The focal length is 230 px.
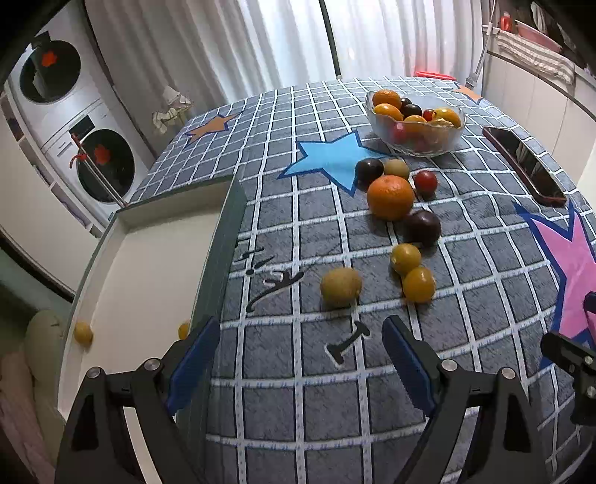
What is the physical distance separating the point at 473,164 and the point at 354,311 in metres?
0.227

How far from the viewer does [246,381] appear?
0.433 feet

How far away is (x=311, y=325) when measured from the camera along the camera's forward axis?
0.482ft

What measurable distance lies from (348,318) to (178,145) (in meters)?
0.488

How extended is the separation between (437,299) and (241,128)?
403mm

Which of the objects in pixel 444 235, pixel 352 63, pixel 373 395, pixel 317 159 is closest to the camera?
pixel 373 395

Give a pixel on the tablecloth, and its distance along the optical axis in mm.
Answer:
(298, 402), 120 mm

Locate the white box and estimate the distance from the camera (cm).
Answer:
(149, 261), 21.8 cm

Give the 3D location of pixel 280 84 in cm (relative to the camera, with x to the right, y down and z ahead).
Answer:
(-12.8, -109.9, 118.4)

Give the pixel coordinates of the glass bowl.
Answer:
(415,125)

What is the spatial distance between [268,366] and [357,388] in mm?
58

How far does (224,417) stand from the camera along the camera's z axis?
11.9cm

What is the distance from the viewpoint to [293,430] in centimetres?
10.9

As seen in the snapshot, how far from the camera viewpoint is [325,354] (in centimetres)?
13.4

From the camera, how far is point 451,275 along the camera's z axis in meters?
0.142

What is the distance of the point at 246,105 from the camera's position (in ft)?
1.474

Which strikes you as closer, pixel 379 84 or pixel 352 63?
pixel 379 84

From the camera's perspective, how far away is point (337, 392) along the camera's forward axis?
0.389 feet

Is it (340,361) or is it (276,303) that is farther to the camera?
(276,303)

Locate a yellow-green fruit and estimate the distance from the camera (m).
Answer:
(341, 287), 0.138 m

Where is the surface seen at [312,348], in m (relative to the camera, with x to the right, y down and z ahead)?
(0.008, 0.060, 0.138)
